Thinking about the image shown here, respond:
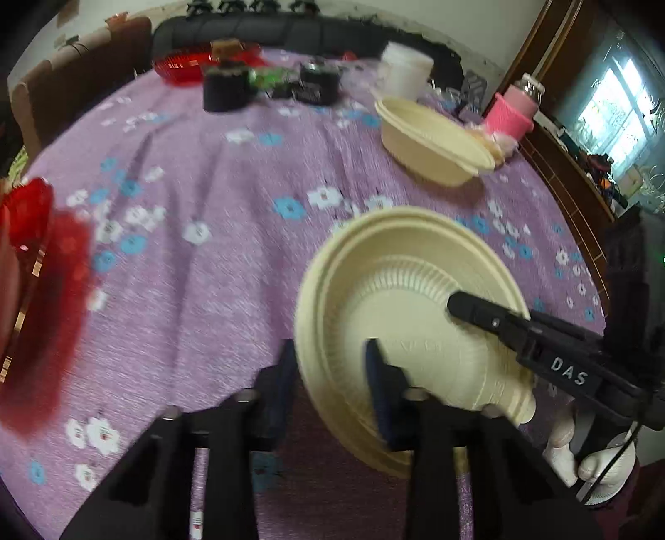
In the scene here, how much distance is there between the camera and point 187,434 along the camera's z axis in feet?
0.201

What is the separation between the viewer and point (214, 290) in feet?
0.463

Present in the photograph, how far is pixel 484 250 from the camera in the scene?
14.9 cm

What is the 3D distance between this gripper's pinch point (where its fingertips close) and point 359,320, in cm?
2.5

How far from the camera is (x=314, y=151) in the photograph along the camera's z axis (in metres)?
0.223

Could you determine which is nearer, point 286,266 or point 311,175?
point 286,266

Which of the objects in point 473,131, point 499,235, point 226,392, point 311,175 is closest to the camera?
point 226,392

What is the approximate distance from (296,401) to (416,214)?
128 millimetres

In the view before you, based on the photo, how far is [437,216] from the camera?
5.87 inches

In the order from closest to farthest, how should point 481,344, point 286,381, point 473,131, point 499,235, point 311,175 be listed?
1. point 286,381
2. point 481,344
3. point 311,175
4. point 499,235
5. point 473,131

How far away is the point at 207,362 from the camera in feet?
0.398

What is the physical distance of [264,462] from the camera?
0.103 meters

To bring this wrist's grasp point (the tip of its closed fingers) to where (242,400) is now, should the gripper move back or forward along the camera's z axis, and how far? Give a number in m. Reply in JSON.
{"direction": "back", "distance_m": 0.056}

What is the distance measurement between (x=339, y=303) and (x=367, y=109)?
307 millimetres

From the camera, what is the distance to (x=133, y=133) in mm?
191

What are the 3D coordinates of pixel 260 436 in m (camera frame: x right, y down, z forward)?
(-0.022, 0.048, 0.065)

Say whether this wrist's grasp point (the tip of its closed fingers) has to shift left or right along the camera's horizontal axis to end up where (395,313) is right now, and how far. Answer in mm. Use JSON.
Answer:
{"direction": "right", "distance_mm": 40}

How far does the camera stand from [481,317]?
5.33 inches

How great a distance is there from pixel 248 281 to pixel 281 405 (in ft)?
0.293

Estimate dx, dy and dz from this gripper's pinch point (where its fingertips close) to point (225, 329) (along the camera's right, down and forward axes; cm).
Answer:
(-5.9, -0.7, 0.2)

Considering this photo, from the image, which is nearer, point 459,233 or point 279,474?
point 279,474

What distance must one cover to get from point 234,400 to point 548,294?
33.1 cm

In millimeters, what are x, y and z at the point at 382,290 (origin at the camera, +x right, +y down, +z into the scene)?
(31, 7, 156)

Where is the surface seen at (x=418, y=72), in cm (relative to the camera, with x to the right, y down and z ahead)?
(13.7, -32.6, 28.7)

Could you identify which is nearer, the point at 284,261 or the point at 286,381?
the point at 286,381

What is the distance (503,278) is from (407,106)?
9.25 inches

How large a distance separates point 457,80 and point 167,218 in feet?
5.276
